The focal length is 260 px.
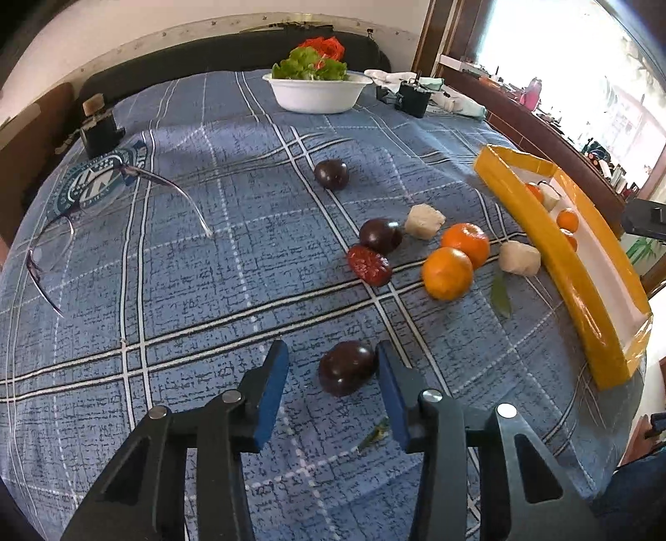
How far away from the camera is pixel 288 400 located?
0.11 meters

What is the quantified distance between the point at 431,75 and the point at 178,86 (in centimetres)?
145.9

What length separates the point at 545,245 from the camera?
7.55 inches

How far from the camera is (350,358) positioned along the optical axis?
108mm

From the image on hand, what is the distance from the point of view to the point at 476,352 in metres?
0.14

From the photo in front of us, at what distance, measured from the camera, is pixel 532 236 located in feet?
0.68

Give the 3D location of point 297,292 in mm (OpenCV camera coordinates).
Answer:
(-20, 7, 149)

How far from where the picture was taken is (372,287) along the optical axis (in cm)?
15.8

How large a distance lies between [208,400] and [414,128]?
39.0 cm

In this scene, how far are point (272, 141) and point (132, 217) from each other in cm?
14.7

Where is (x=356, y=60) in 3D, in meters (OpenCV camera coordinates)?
(0.137, -1.246, 1.048)

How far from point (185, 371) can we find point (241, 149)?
0.686ft

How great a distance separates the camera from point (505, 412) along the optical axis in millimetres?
62

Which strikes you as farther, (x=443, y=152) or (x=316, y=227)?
(x=443, y=152)

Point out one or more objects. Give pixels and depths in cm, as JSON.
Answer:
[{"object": "glossy dark plum", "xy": [348, 371], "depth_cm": 10.5}, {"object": "wrinkled red date", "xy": [370, 264], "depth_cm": 14.9}, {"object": "green leaf", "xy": [500, 295], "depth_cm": 17.1}, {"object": "blue plaid cloth", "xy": [200, 266], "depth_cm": 14.9}]

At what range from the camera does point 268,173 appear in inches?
8.25

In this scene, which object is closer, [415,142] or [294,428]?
[294,428]

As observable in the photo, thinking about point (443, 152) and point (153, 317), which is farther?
point (443, 152)
